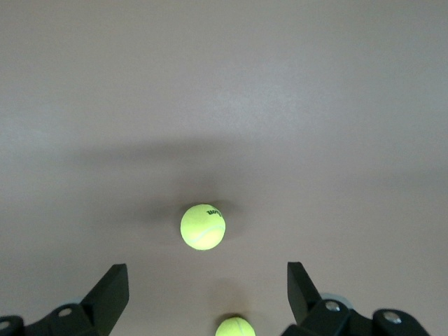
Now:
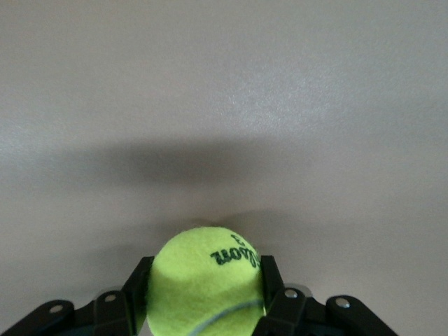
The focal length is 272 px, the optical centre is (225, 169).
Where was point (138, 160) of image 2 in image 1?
[173, 173]
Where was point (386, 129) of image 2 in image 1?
[273, 165]
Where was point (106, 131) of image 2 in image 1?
[160, 161]
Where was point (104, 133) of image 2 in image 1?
[160, 162]
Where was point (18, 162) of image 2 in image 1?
[123, 172]
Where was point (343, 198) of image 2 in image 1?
[256, 192]
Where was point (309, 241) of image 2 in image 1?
[242, 209]
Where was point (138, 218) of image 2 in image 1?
[172, 197]
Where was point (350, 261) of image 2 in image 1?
[259, 218]
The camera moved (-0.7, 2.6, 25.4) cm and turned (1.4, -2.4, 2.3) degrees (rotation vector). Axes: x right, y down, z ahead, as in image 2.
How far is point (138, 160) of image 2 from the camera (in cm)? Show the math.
Same point in image 1: (173, 173)
Lens distortion: small
With the camera's turn undone = (173, 173) rotated by (-1.4, 2.4, -2.3) degrees = (185, 181)
Shift in x = 185 − 138 = 47 px
Pixels from centre = 185 − 225 = -40 px
Depth = (focal length × move right − pixels from centre × move ahead) / shift = (272 × (-0.7) − (-40) × 25.4) / 47 = (-190.4 − (-1016)) / 47 = 825.6 / 47 = 17.6 cm
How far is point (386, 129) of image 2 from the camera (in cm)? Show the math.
Same point in image 1: (273, 165)
Lens distortion: small
With the camera's turn undone = (273, 165) rotated by (-1.4, 2.4, -2.3) degrees = (285, 169)
Shift in x = 285 − 386 = -101 px
Pixels from centre = 285 − 225 = 60 px
Depth = (focal length × move right − pixels from centre × move ahead) / shift = (272 × (-0.7) − 60 × 25.4) / (-101) = (-190.4 − 1524) / (-101) = -1714.4 / (-101) = 17.0 cm
